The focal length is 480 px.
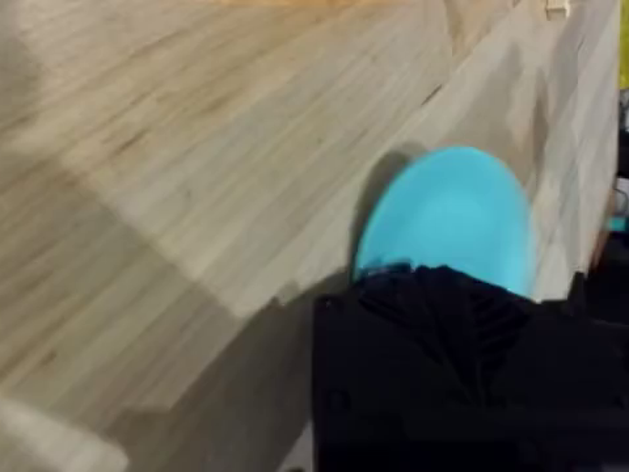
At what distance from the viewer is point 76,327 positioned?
0.104 m

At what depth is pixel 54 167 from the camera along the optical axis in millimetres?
99

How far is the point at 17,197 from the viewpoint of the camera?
3.67 inches

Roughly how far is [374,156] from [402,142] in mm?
28

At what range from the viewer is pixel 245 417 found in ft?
0.492

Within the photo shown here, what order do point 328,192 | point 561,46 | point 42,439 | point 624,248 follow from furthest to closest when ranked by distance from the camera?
point 624,248, point 561,46, point 328,192, point 42,439

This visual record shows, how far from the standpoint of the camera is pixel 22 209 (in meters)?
0.094

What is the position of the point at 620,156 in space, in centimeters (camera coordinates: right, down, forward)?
(77.6, -20.1, 123.6)

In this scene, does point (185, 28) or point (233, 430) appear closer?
point (185, 28)

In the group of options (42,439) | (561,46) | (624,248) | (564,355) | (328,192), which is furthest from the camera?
(624,248)

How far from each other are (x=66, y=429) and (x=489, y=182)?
0.180m

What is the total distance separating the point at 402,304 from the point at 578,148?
52.7 centimetres

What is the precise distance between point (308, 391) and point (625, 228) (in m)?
2.612

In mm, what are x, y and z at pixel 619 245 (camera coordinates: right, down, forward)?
(1449, 47, 2313)

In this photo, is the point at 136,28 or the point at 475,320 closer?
the point at 136,28

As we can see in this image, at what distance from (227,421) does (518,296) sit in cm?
10.7

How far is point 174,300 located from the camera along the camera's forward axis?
125 millimetres

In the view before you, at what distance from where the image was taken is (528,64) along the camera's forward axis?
0.383 meters

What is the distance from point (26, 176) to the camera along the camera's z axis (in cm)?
9.5

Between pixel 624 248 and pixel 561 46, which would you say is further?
pixel 624 248

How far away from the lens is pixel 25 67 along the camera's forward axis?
93 mm

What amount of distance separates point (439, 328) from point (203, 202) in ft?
0.285

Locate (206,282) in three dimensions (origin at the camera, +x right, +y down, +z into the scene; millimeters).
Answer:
(-30, 13, 133)
